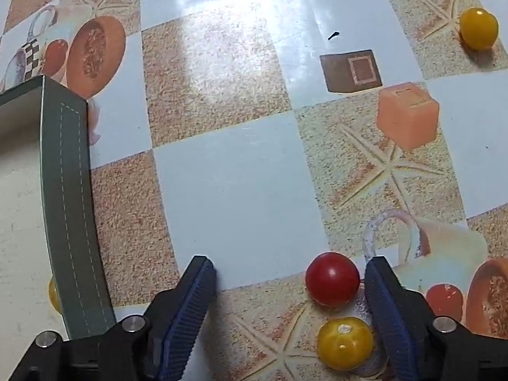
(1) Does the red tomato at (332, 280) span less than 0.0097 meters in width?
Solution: no
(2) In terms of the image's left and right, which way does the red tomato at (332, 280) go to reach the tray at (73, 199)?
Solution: left
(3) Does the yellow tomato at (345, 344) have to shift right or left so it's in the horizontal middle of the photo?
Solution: left
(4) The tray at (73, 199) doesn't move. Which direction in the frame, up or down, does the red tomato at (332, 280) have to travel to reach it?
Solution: up
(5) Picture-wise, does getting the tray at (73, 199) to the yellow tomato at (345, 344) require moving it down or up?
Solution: down
